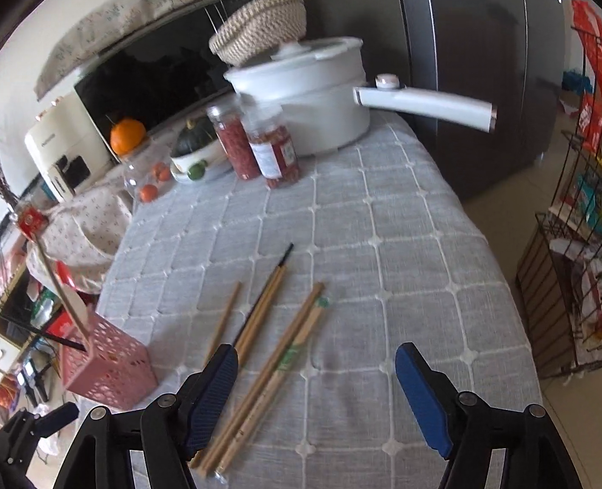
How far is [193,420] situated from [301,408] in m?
0.156

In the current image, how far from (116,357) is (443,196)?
41.7 cm

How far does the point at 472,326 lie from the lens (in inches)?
7.38

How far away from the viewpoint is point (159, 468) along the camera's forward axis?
0.039 meters

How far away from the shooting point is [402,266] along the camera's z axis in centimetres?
25.2

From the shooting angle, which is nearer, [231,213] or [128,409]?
[128,409]

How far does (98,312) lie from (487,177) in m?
0.996

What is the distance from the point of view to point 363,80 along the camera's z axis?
0.353m

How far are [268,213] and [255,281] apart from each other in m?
0.109

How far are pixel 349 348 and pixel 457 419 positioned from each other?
0.534 ft

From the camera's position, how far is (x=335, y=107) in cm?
35.4

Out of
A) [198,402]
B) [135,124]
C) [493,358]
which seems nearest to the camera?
[198,402]

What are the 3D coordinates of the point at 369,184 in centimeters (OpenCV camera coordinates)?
(9.2, -8.5, 34.6)

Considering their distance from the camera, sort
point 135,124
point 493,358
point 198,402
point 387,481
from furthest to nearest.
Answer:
point 135,124
point 493,358
point 387,481
point 198,402

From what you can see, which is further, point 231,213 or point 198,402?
point 231,213

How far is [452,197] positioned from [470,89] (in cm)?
32.6

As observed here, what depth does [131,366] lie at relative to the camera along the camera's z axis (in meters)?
0.215

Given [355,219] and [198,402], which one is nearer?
[198,402]

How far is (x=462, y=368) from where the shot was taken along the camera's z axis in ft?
0.549

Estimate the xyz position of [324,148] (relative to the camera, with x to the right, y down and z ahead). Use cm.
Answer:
(3.6, -15.6, 40.4)

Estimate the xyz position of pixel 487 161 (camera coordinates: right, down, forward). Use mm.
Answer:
(512, -255, 571)

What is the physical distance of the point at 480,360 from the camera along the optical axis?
16.5 centimetres

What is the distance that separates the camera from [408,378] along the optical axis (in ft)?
0.288
